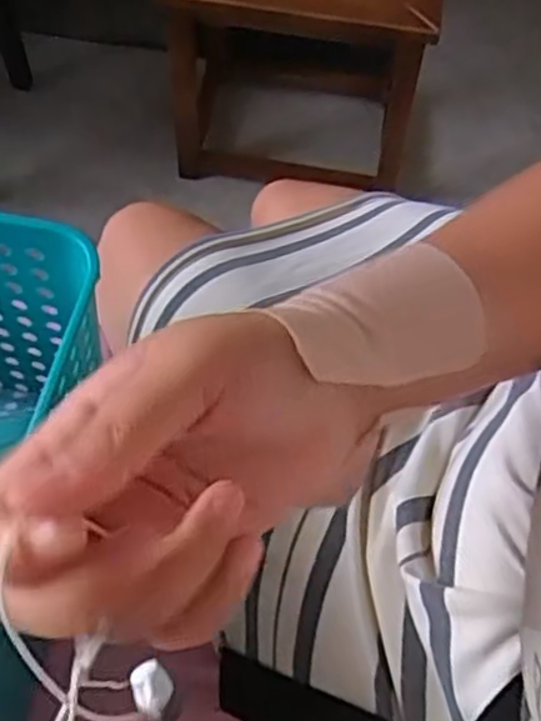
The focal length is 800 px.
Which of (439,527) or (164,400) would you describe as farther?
(439,527)

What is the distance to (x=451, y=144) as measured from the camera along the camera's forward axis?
5.095 feet

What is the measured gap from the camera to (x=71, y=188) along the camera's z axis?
1.424 metres

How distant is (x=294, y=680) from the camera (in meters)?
0.430

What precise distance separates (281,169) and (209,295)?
877mm

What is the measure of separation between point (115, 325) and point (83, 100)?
0.924 metres

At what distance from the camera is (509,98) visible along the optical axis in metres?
1.570

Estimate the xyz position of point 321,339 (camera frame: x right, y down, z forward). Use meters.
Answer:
(0.016, -0.008, 0.255)

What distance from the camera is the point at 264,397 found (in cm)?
24.0

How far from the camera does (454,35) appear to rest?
146.2 cm

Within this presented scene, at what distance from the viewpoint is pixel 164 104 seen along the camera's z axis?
54.04 inches

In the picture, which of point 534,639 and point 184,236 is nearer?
point 534,639

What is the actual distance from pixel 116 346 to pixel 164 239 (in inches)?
3.44

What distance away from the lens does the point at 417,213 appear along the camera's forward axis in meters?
0.632

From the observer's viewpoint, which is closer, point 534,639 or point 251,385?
point 251,385

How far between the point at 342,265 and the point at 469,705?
12.17 inches

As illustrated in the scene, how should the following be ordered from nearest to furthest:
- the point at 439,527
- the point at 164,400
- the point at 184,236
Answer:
the point at 164,400
the point at 439,527
the point at 184,236

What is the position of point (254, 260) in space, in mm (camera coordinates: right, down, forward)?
(-11, -72, 561)

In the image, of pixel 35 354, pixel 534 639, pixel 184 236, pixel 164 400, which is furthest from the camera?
pixel 184 236

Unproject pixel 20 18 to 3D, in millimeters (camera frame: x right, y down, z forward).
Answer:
(-461, -633, 1422)

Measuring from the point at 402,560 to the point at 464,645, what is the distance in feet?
0.141

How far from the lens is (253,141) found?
1382 mm

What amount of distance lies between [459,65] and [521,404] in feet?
4.220
